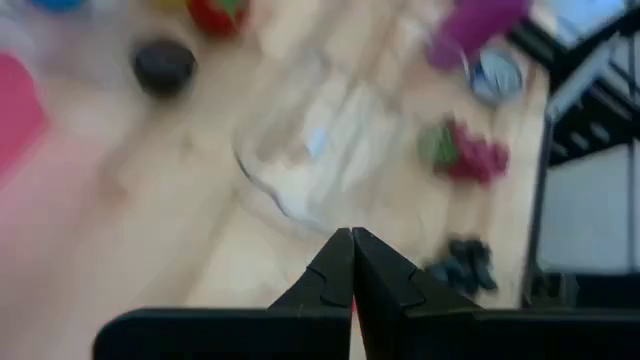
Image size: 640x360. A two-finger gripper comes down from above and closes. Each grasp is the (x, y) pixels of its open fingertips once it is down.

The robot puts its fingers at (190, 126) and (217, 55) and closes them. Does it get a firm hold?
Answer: No

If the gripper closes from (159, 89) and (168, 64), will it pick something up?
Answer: No

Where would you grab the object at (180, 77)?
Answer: [[121, 77], [206, 77]]

